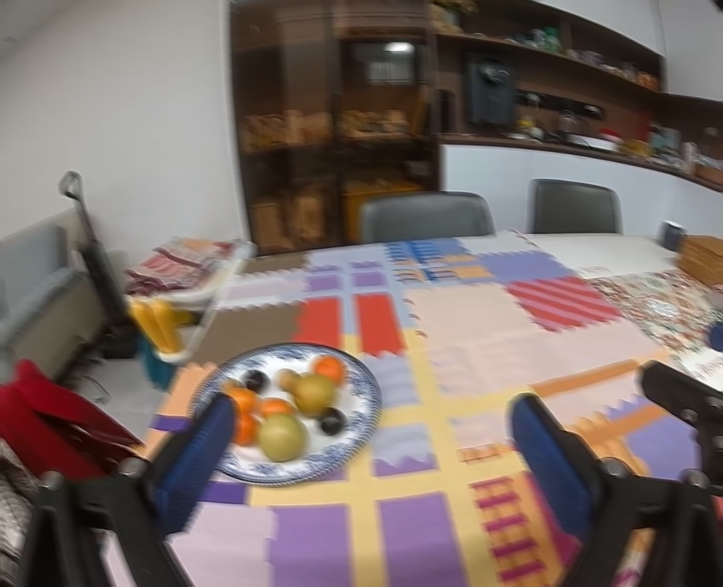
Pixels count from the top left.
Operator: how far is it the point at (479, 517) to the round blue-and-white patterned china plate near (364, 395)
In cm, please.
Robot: About 18.2 centimetres.
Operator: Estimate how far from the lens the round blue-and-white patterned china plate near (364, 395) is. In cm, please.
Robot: About 36.2 centimetres.
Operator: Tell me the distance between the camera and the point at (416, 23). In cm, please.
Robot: About 107.5 centimetres.
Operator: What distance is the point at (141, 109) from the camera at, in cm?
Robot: About 131.7 centimetres.
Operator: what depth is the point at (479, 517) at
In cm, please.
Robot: About 22.7 centimetres.
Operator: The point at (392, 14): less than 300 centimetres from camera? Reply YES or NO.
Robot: YES.
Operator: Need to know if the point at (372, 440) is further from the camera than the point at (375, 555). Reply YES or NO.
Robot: YES.
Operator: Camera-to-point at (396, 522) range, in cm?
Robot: About 23.5 centimetres.
